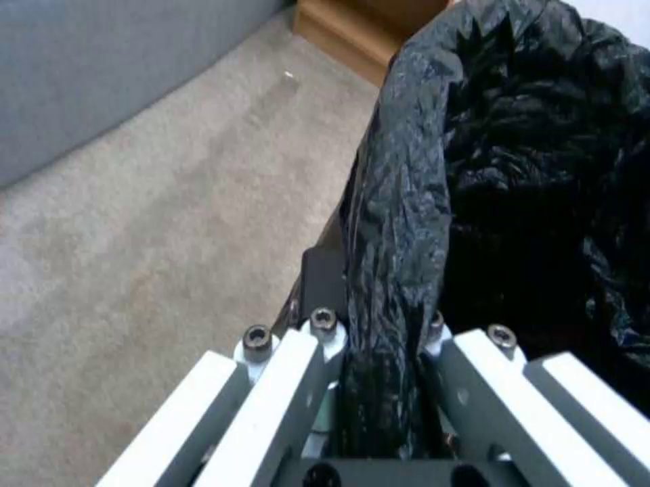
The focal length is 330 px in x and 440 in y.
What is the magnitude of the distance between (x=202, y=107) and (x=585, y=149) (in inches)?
25.22

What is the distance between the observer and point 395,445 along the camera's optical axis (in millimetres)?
89

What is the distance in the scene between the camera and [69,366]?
0.359 m

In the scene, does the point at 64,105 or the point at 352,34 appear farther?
the point at 352,34

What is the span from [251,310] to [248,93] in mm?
423

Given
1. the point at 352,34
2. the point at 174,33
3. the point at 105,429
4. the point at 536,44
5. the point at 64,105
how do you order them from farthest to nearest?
the point at 352,34 > the point at 174,33 > the point at 64,105 > the point at 105,429 > the point at 536,44

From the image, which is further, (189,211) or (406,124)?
(189,211)

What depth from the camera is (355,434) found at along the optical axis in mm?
94

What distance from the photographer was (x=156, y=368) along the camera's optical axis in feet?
1.271

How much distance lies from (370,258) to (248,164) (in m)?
0.550

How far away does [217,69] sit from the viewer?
744 millimetres

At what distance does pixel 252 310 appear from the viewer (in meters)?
0.466

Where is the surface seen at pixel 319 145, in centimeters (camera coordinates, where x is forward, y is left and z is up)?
(72.5, 0.9, 15.9)

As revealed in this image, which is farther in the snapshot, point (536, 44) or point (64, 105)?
point (64, 105)

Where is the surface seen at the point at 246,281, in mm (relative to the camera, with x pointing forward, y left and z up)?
(487, 114, -43)

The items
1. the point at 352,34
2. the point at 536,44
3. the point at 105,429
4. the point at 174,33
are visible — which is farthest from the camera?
the point at 352,34

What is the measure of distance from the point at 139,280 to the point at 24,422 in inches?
6.14

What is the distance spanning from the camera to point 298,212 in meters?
0.597

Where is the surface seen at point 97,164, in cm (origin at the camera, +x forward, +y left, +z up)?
(50.7, 34.9, 9.1)

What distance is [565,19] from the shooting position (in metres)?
0.146

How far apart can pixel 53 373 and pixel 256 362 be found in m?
0.382

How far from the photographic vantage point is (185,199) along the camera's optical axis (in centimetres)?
52.7
